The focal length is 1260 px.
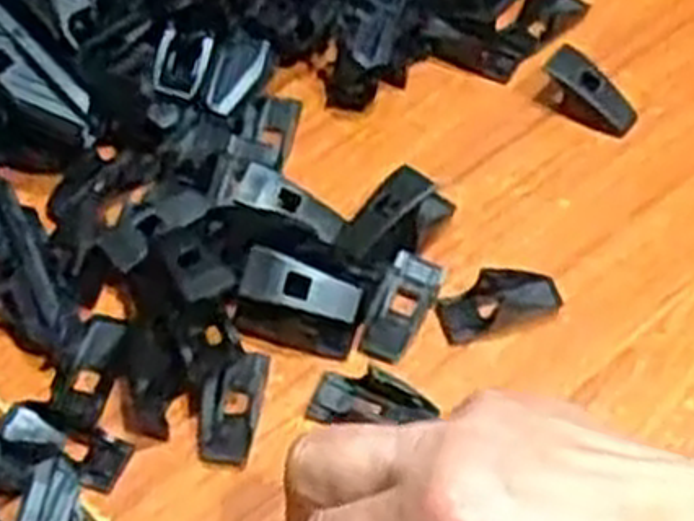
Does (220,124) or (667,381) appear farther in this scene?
(220,124)

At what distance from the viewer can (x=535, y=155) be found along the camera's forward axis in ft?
1.59

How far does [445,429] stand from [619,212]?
179 millimetres

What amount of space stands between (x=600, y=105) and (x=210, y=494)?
8.53 inches

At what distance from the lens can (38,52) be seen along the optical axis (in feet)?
1.50

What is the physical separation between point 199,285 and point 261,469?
0.206ft

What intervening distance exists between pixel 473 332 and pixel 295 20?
145mm

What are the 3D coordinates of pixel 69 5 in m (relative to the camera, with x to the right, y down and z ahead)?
(-0.103, -0.094, 0.474)

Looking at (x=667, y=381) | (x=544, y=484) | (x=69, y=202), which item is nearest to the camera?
(x=544, y=484)

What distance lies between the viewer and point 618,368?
16.67 inches

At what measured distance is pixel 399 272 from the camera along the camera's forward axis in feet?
1.45

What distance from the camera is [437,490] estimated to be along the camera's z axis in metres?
0.30

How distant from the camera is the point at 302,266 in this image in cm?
42.4

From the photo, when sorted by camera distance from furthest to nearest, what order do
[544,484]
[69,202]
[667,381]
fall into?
[69,202] > [667,381] > [544,484]

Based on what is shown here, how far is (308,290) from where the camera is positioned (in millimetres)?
426

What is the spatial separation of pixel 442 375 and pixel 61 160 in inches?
6.73

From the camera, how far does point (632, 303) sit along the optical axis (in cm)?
43.8

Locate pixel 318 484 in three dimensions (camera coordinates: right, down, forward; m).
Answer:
(-0.008, 0.061, 0.340)

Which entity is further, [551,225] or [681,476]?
[551,225]

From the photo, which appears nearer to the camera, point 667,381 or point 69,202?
point 667,381

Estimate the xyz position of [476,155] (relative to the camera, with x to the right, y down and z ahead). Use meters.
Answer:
(0.050, -0.041, 0.486)

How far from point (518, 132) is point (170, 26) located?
0.14 meters

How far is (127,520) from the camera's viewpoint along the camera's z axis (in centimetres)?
39.1
